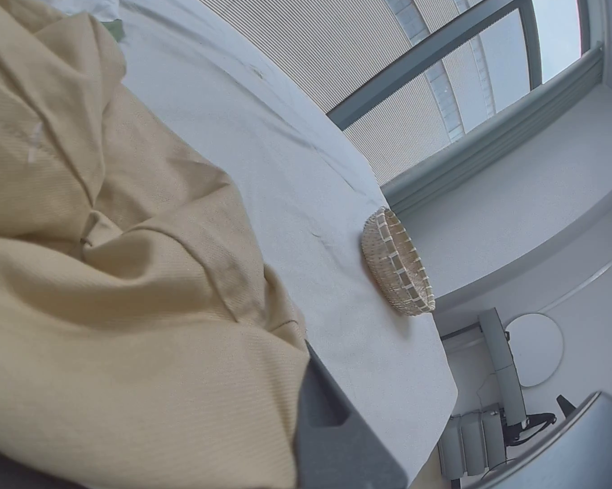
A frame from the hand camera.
I want to know how far the spot at pixel column 396, row 56 is from the camera. (in cm) Number only.

105.7

does the spot at pixel column 292, row 52 exceed 70 cm in distance from the camera
Reply YES or NO.

YES

Guess how far the spot at pixel column 295, row 275 is from the lens. (in cm) Number only.

28.7

Which one is more distant from the lens: the spot at pixel column 215, row 149 or the spot at pixel column 427, row 227?

spot at pixel column 427, row 227

distance from camera to the spot at pixel column 300, row 110 (cm)? Number only.

71.5

Tell me how far it is between the spot at pixel column 300, row 110 and the spot at pixel column 292, row 52. (in cm) Number only.

56.2

Give the depth of the spot at pixel column 450, row 154 relative to the camera. (in cm) Number only.

147.2

